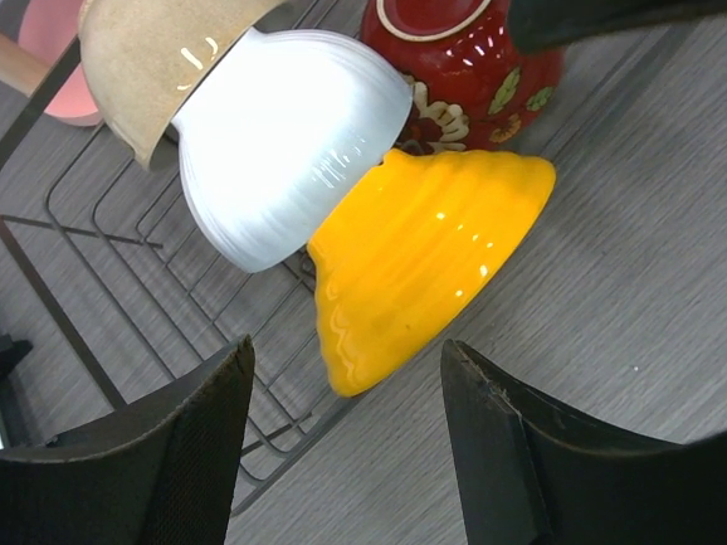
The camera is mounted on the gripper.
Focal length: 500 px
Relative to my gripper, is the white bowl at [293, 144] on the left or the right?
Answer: left
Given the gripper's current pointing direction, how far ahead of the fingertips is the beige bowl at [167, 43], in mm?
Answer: about 126 millimetres
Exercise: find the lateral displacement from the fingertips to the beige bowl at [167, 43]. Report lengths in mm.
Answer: 76 millimetres left
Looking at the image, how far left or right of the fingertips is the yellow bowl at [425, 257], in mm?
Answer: 25 millimetres right
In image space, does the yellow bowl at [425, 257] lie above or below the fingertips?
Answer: above
